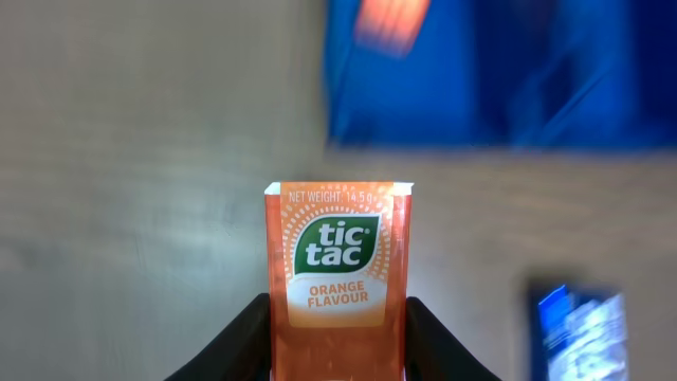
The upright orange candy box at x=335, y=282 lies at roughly 85mm from the camera.
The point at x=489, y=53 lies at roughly 202mm from the camera.
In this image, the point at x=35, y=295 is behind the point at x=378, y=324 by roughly 91mm.
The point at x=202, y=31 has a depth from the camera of 198mm.
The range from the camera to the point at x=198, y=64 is 196mm.
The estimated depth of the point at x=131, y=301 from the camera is 181mm.
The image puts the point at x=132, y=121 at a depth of 190mm.
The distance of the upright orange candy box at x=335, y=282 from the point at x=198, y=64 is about 166mm.
